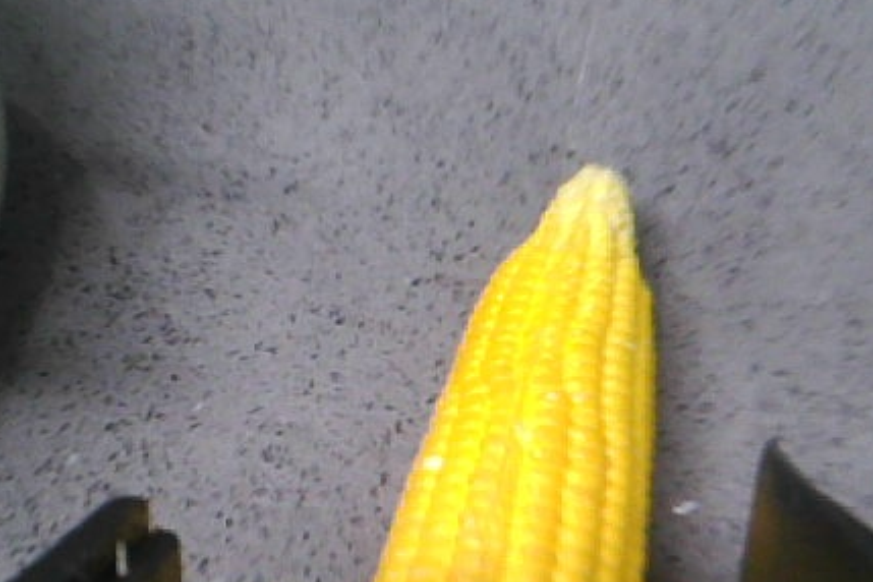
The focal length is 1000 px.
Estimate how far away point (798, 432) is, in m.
0.228
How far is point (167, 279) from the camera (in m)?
0.275
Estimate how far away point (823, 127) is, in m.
0.272
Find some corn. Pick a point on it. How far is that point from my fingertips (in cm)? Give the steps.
Where the fingertips would meet: at (460, 562), depth ≈ 11.7 cm
Corn: at (511, 538), depth ≈ 17.9 cm
Ahead = object depth - fingertip depth = 17.9 - 11.7 = 6.2 cm
Right of the fingertips ≈ 1.1 cm
Down from the fingertips ≈ 1.3 cm
Straight-line distance = √(ahead² + right² + down²) = √(6.2² + 1.1² + 1.3²) = 6.4 cm
